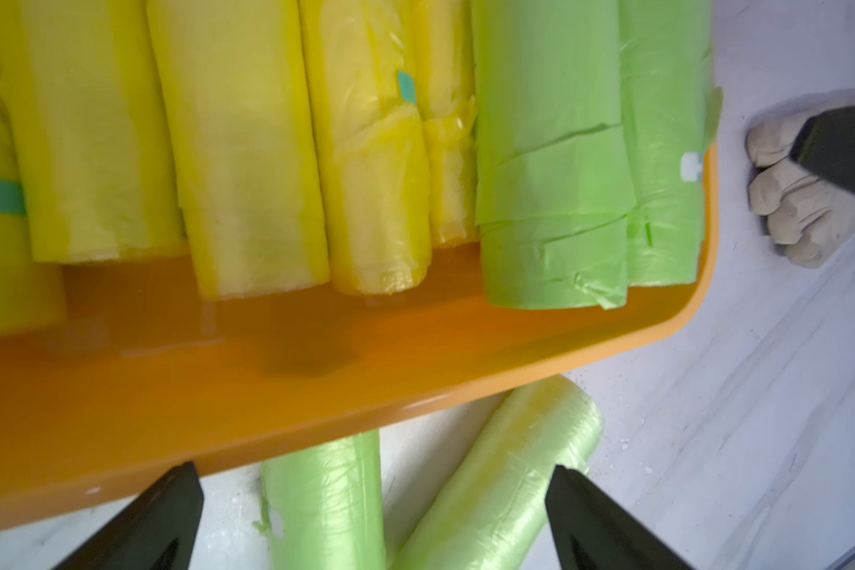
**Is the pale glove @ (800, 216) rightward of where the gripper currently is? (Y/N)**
Y

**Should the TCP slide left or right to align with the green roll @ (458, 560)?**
Confirmed: right.

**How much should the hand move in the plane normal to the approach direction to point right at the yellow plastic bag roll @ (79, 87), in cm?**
It's 9.2 centimeters left and 9.2 centimeters up in the gripper's frame.

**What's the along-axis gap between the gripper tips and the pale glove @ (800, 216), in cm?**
24.2 centimeters along the approach axis.

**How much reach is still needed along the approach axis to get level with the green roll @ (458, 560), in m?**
It's 0.031 meters.

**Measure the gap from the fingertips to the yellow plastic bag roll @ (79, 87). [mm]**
I estimate 141 millimeters.

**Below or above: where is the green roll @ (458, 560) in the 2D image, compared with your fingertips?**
In the 2D image, the green roll @ (458, 560) is below the fingertips.

